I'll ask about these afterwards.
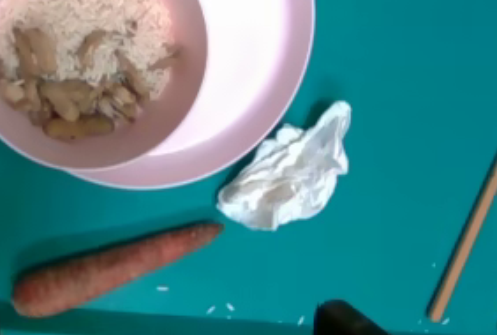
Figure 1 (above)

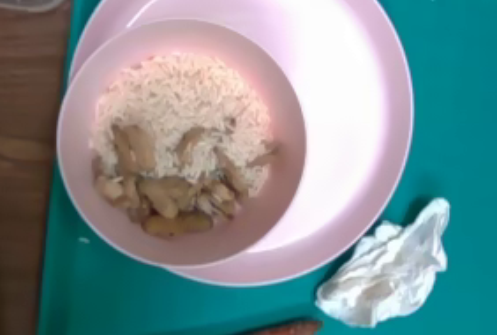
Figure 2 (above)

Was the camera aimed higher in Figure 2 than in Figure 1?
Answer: yes
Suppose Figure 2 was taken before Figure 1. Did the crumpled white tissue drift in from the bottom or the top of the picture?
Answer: the bottom
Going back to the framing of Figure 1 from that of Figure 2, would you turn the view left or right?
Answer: right
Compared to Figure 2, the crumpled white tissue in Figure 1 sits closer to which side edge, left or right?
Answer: left
